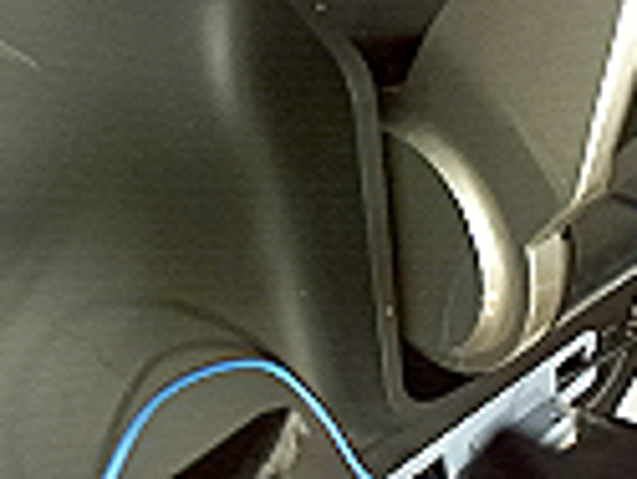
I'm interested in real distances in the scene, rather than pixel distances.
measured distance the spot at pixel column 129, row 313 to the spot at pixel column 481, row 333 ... 13.2 centimeters
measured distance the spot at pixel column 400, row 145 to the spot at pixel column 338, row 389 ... 12.6 centimeters
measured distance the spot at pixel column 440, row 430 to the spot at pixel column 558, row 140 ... 21.8 centimeters
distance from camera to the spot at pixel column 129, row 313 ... 17.8 centimeters
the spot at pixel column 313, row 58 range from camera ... 16.2 centimeters
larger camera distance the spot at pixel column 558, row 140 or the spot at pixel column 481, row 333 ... the spot at pixel column 481, row 333
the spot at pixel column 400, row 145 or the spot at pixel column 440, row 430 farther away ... the spot at pixel column 440, row 430
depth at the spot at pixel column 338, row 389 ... 22.6 centimeters
